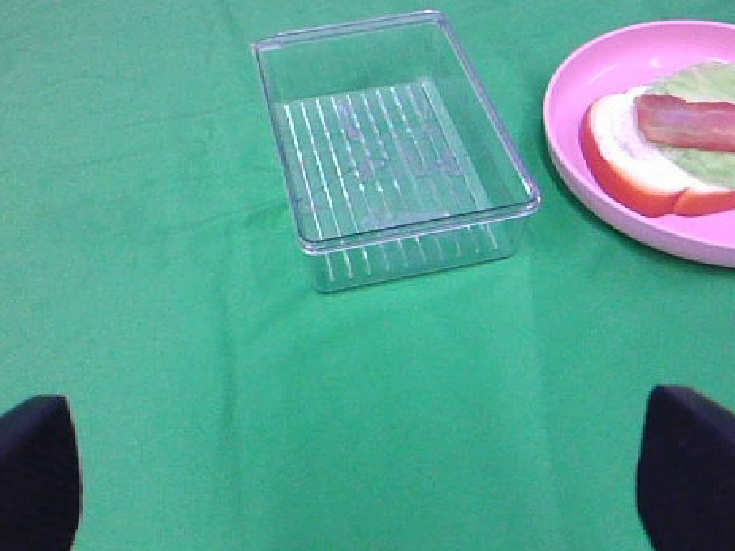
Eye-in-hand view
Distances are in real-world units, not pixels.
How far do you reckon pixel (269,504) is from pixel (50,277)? 19.3 centimetres
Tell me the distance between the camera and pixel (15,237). 47.4 centimetres
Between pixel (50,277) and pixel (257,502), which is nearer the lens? pixel (257,502)
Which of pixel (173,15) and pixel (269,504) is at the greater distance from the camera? pixel (173,15)
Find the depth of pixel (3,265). 46.0 centimetres
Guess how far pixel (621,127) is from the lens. 49.3 centimetres
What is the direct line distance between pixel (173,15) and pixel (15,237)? 24.1 centimetres
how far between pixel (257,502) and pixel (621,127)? 31.4 centimetres
